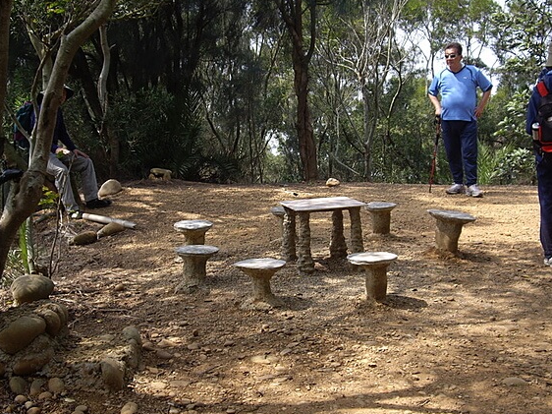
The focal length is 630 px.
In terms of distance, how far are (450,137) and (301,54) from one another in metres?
6.90

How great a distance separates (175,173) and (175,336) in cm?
749

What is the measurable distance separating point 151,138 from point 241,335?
7541 mm

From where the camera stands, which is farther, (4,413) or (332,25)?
(332,25)

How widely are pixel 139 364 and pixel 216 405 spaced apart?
0.65 m

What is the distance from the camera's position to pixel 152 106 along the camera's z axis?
1086cm

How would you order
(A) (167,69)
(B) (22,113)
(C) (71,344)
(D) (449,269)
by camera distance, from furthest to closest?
(A) (167,69) → (B) (22,113) → (D) (449,269) → (C) (71,344)

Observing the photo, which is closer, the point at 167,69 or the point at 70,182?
the point at 70,182

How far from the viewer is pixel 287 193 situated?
348 inches

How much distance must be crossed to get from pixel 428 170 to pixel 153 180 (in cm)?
1327

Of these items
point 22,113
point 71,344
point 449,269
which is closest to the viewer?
point 71,344

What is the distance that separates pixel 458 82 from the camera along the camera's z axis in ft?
25.2

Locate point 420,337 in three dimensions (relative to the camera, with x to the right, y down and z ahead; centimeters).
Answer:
(87, 79, 376)

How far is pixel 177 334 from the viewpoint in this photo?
4027mm

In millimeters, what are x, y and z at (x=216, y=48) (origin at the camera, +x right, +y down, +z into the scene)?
(-1427, -3798, 15043)

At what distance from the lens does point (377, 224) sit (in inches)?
240

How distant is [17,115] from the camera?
726 centimetres

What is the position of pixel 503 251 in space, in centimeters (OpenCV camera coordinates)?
(202, 39, 557)

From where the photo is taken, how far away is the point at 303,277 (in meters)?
5.00

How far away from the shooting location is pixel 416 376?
3.27m

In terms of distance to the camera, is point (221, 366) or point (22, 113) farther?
point (22, 113)

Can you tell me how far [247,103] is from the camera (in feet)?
59.9

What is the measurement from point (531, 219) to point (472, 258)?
66.9 inches
